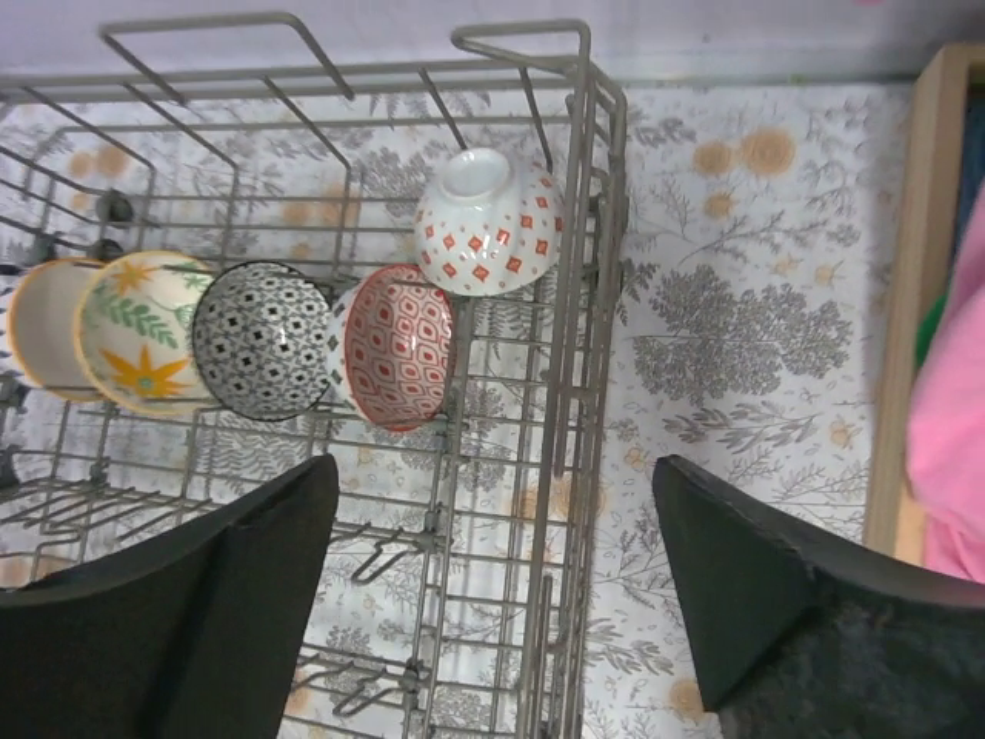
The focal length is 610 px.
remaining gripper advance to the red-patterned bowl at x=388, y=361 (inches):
9.3
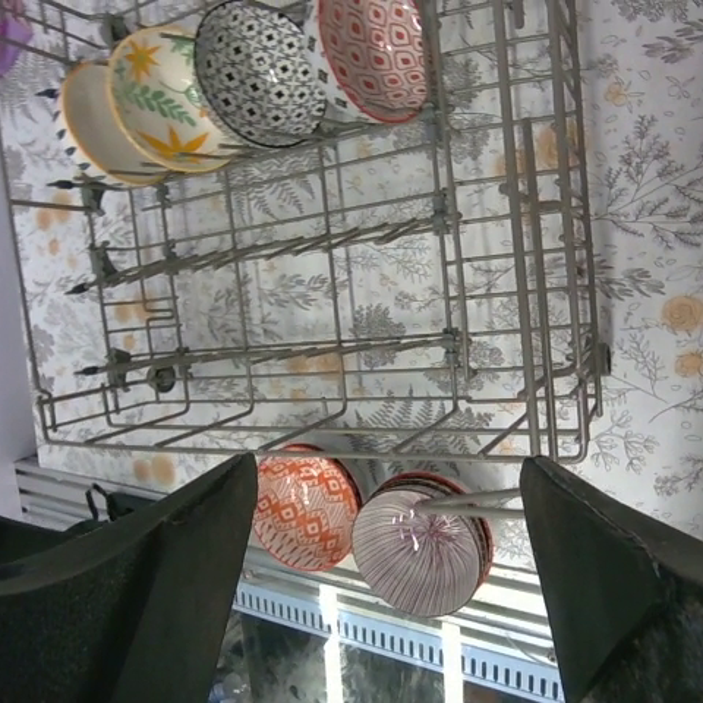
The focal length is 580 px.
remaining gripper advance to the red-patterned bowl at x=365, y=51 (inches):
16.1
